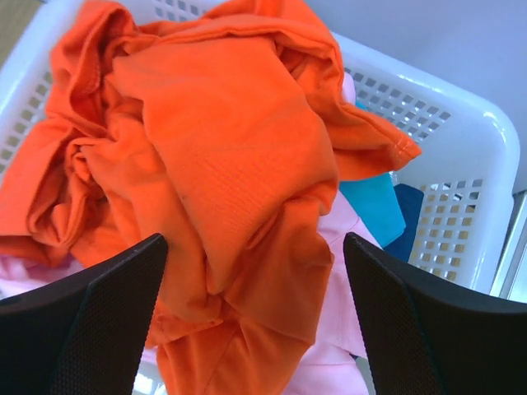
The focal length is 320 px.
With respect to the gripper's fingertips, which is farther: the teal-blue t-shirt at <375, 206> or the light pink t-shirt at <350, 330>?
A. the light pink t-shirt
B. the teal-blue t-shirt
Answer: B. the teal-blue t-shirt
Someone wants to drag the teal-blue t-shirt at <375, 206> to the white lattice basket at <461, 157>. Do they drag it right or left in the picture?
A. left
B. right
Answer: B. right
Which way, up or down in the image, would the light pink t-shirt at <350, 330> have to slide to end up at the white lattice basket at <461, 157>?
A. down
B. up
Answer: B. up
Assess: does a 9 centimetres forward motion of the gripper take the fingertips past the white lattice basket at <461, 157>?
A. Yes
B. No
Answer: B. No
